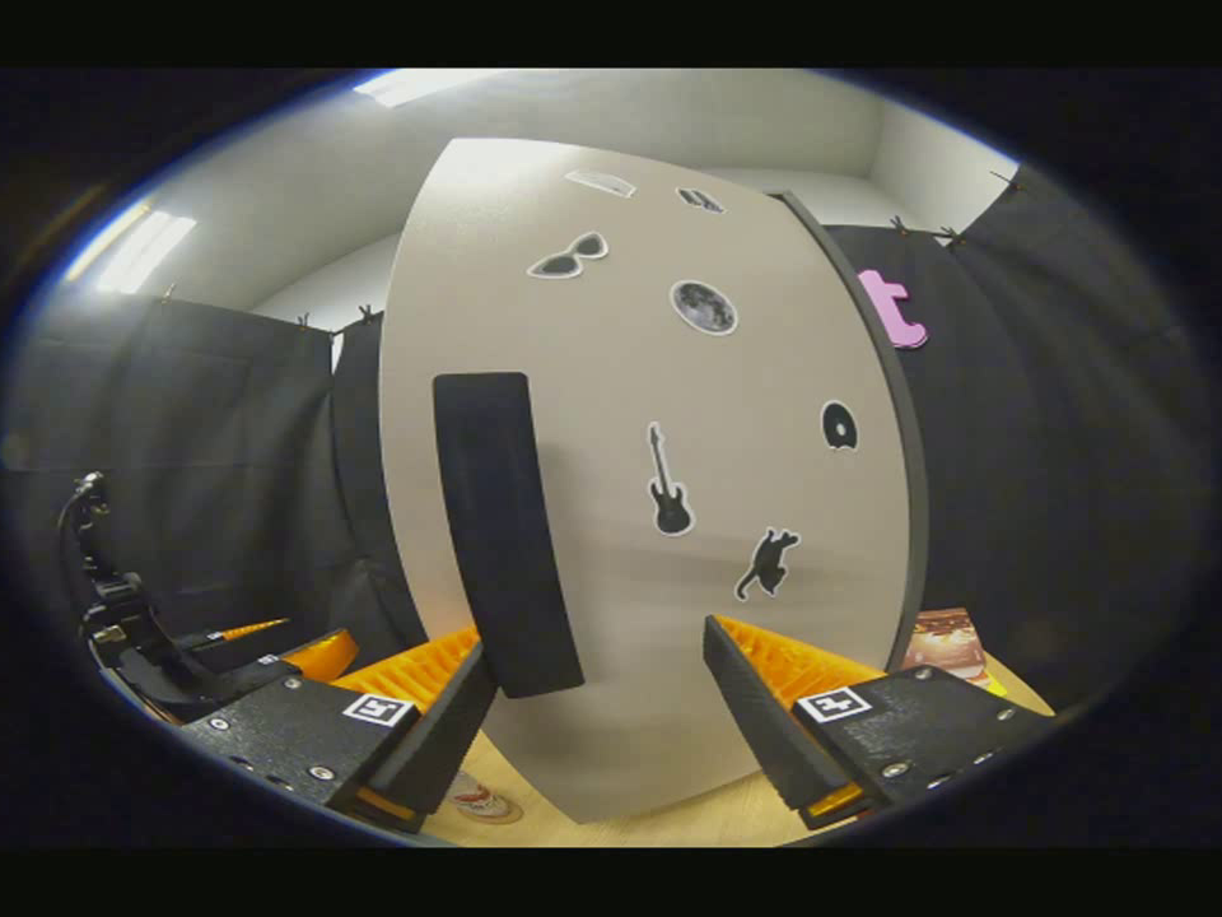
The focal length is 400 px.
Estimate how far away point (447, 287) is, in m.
0.152
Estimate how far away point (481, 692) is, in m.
0.108
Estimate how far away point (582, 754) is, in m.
0.147
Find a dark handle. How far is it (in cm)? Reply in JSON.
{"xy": [502, 529], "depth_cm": 12.1}
